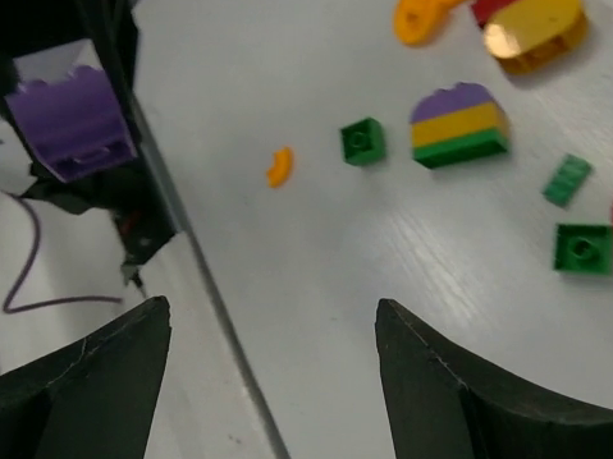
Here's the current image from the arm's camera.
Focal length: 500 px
**Question:** Does the purple-yellow-green block fit in 28 millimetres of space side to side? Yes or no?
**Answer:** No.

**Question:** How far back from the lens is the purple-yellow-green block, in millimetres?
**Answer:** About 365 millimetres.

